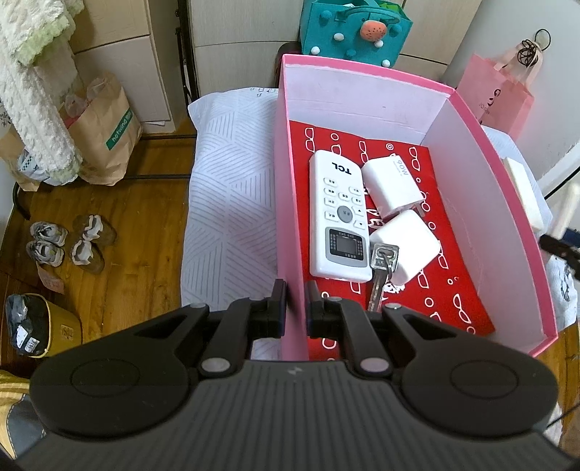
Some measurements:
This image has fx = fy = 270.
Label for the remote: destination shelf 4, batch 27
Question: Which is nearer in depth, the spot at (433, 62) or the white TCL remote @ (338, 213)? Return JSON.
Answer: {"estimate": "white TCL remote @ (338, 213)"}

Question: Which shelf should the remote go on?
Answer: shelf 4

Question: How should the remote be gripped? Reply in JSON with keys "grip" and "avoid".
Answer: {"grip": "across its narrow sides", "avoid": "pressing the buttons or screen"}

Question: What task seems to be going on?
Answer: picking or placing items in a box

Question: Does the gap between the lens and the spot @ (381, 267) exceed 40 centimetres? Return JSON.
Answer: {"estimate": false}

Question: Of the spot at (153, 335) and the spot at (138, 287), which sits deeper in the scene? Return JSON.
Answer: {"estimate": "spot at (138, 287)"}

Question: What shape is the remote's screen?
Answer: roughly rectangular

